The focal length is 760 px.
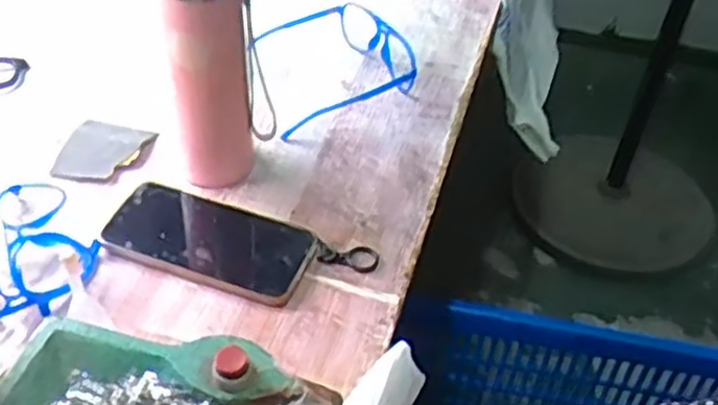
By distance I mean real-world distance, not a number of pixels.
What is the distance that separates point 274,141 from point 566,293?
1079mm

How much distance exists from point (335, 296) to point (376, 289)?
0.033m

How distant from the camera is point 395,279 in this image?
0.596m

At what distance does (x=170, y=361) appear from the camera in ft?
1.469

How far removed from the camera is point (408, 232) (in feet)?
2.111

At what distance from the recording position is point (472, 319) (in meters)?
1.008

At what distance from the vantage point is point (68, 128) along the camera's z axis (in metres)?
0.705

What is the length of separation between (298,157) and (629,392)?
63.8 cm

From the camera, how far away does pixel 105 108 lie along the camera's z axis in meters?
0.709

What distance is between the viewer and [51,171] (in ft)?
2.176

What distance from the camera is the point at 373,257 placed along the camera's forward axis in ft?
2.002

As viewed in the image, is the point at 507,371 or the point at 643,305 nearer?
the point at 507,371

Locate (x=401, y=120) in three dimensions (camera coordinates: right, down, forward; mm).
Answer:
(41, -80, 741)

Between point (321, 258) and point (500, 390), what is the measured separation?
62.0 cm

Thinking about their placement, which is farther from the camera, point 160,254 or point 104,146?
point 104,146

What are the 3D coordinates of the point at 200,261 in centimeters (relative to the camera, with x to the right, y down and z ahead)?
(-12.3, 4.6, 59.6)

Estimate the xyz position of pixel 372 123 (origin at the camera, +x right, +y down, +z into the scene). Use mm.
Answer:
(13, -76, 740)

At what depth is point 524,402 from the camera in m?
1.164

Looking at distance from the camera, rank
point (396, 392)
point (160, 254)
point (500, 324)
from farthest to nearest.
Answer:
point (500, 324)
point (160, 254)
point (396, 392)

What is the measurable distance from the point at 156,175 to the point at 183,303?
0.443ft

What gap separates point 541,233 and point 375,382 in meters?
1.248

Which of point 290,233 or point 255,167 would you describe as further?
point 255,167

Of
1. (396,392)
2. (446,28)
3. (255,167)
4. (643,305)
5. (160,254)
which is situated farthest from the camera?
(643,305)
